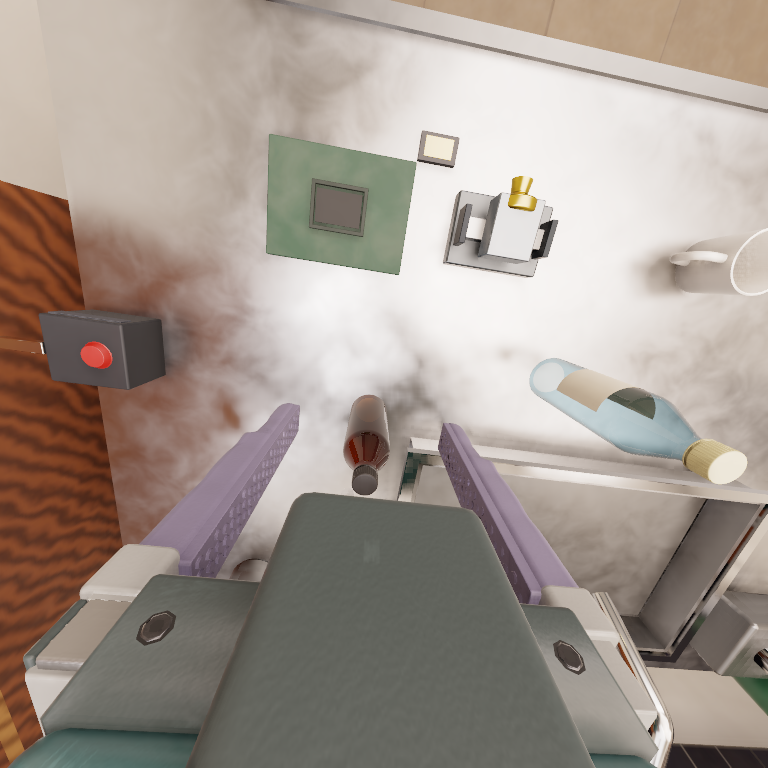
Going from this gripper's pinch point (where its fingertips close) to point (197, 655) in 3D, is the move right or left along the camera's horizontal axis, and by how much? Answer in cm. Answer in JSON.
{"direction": "left", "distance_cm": 2.0}

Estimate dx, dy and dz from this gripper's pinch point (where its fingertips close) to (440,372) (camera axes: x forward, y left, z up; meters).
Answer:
(0.311, -0.101, 0.044)

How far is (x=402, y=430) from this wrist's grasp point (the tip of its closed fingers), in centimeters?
34.9

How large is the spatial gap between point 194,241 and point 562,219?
0.522 m

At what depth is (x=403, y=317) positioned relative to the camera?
44.9cm

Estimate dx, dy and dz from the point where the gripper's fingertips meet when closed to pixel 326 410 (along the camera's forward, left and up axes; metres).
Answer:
(0.326, 0.090, -0.020)

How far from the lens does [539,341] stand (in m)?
0.466

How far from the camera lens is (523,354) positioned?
472 millimetres

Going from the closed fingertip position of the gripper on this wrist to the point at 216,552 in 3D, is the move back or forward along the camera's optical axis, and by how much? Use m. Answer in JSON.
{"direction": "back", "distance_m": 0.088}

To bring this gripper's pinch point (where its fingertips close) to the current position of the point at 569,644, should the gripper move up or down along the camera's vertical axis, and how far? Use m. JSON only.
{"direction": "down", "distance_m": 0.021}

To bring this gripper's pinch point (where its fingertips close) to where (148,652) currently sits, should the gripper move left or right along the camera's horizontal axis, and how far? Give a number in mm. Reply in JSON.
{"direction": "left", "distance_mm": 27}

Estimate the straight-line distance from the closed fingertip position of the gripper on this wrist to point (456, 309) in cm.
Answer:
33.5

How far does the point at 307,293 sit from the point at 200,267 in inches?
6.10

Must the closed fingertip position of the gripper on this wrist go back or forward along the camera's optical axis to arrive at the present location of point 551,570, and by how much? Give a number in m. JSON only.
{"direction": "back", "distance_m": 0.089}

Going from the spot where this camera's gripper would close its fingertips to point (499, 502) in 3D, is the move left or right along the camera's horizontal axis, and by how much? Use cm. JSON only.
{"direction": "right", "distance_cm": 4.8}

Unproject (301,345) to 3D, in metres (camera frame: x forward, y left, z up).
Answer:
(0.458, 0.130, 0.061)

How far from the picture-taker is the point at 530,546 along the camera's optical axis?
0.085 m

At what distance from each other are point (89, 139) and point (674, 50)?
1866 mm

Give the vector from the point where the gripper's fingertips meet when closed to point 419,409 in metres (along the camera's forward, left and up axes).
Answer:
(0.330, -0.068, -0.019)

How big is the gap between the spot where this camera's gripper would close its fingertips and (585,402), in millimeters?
314
